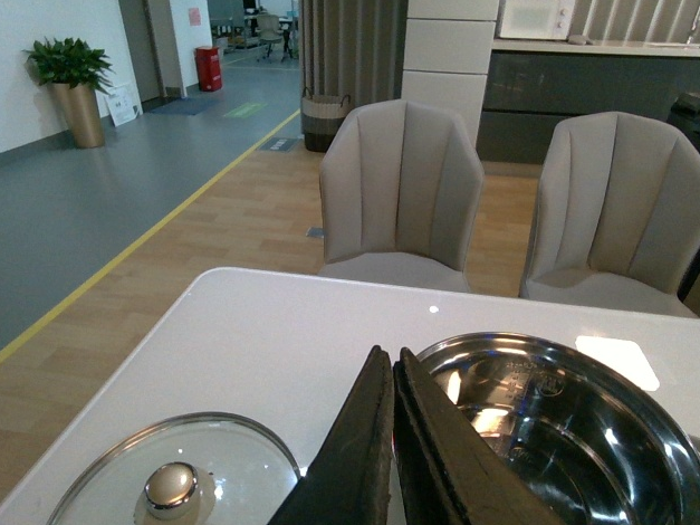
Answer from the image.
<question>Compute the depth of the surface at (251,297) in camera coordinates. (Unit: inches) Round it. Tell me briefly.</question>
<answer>From the lens, the surface at (251,297) is about 30 in away.</answer>
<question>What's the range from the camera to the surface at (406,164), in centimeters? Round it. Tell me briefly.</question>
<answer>The estimated depth of the surface at (406,164) from the camera is 139 cm.</answer>
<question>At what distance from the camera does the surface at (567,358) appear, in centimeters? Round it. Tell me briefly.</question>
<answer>The range from the camera to the surface at (567,358) is 43 cm.</answer>
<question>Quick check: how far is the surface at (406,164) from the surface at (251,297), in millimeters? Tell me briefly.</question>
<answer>The distance of the surface at (406,164) from the surface at (251,297) is about 808 mm.</answer>
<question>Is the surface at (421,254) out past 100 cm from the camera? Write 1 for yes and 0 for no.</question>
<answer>1</answer>
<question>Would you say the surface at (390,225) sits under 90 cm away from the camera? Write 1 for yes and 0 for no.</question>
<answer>0</answer>
